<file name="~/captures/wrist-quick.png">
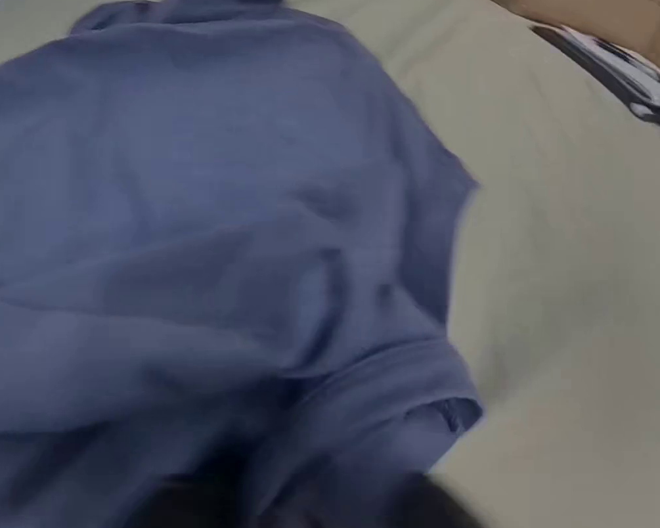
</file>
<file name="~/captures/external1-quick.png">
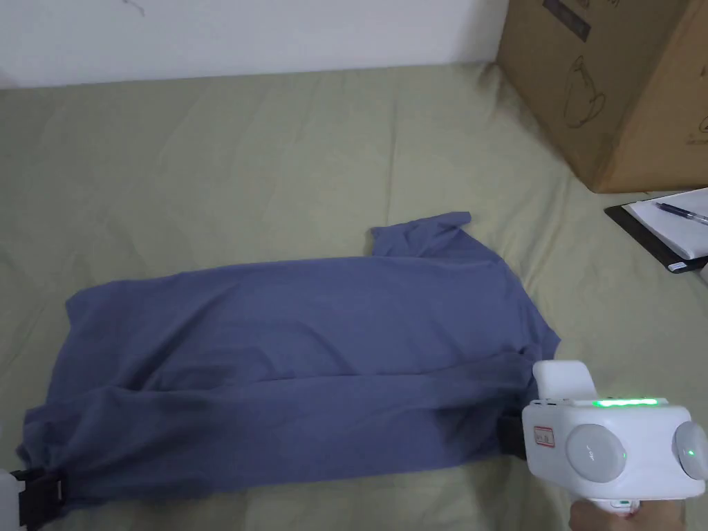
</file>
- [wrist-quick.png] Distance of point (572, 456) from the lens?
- 10.3 centimetres.
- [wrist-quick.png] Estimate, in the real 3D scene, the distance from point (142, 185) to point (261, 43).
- My estimate is 11.7 centimetres.
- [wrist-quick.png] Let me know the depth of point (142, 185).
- The camera is 13.3 centimetres from point (142, 185).
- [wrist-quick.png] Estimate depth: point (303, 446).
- 9.1 centimetres.
